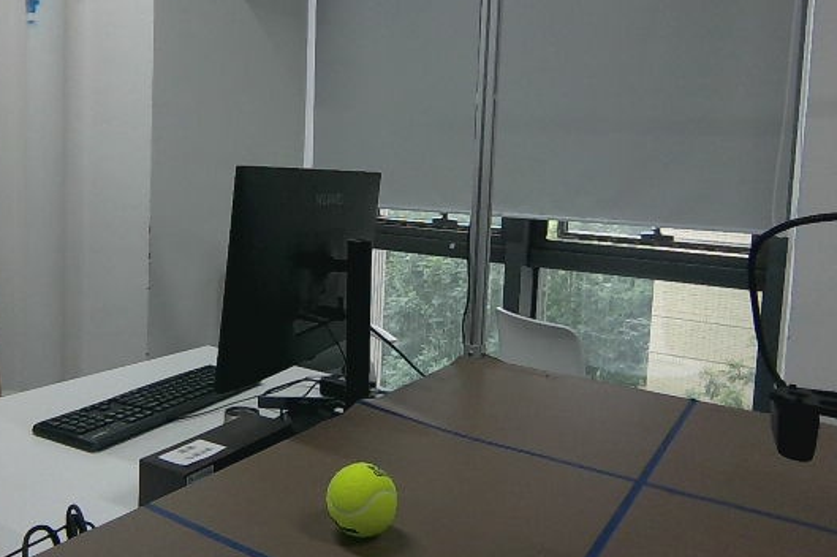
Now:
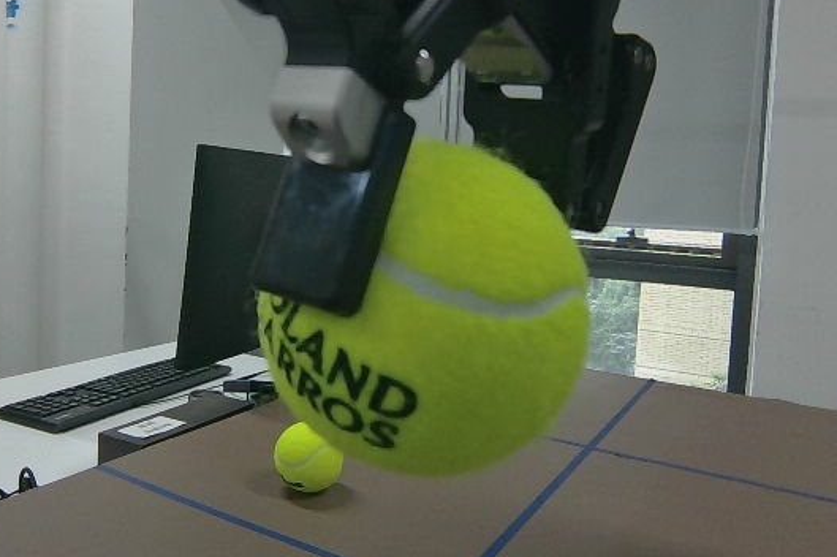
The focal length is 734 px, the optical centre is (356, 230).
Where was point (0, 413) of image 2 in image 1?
[37, 430]
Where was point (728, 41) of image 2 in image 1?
[761, 38]
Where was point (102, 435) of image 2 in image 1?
[142, 462]
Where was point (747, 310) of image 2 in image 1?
[777, 313]
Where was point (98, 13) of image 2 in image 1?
[119, 9]
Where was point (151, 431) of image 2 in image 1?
[192, 457]
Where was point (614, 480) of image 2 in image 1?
[670, 521]
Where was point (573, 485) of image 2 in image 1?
[629, 527]
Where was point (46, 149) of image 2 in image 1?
[68, 146]
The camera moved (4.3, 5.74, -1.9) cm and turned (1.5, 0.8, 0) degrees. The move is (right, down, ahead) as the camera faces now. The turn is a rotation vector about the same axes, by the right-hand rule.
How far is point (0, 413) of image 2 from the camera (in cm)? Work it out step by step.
Match in image 1: (37, 430)
Lens distortion: small
Corrected for the turn = (37, 430) rotated by (-1.5, -0.8, 0) degrees = (22, 452)
Shift in y = 452 - 413 = 39 px
Pixels from centre = 452 - 230 = 222 px
Depth = (focal length * move down - pixels from centre * move ahead) / shift = (734 * 5.74 - 222 * (-1.9)) / 39 = (4213.16 - (-421.8)) / 39 = 4634.96 / 39 = 118.8 cm
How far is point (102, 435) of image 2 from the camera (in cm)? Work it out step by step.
Match in image 1: (142, 462)
Lens distortion: small
Corrected for the turn = (142, 462) rotated by (-1.5, -0.8, 0) degrees = (129, 484)
Shift in y = 484 - 435 = 49 px
Pixels from centre = 484 - 230 = 254 px
Depth = (focal length * move down - pixels from centre * move ahead) / shift = (734 * 5.74 - 254 * (-1.9)) / 49 = (4213.16 - (-482.6)) / 49 = 4695.76 / 49 = 95.8 cm
